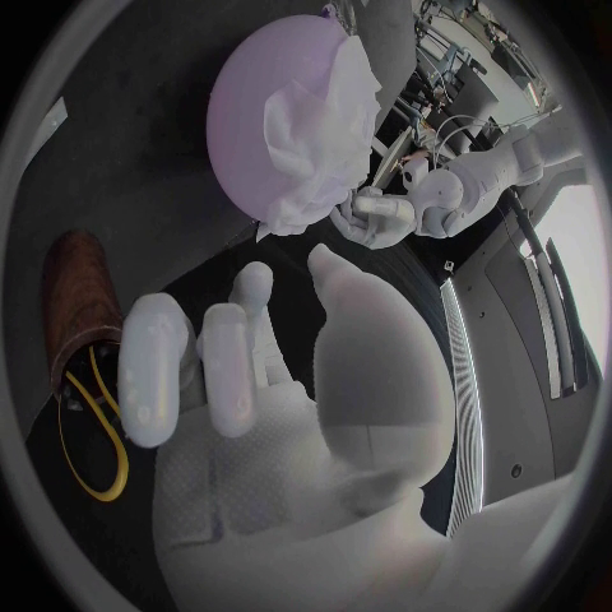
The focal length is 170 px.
- Which of the surface at (254, 196) or the surface at (237, 124) is the shorter distance from the camera?
- the surface at (237, 124)
- Along the viewing direction, how far away is the surface at (188, 265)?
- 26.4 cm
- Can you see whether the surface at (404, 131) or the surface at (301, 144) is farther from the camera?
- the surface at (404, 131)
- From where this photo was taken, how far away is the surface at (284, 145)?
- 9.2 cm
- How far is the surface at (404, 131) from the surface at (188, 265)?
- 164.5 cm
- what is distance of the surface at (191, 152) to the camera
- 14.9 cm
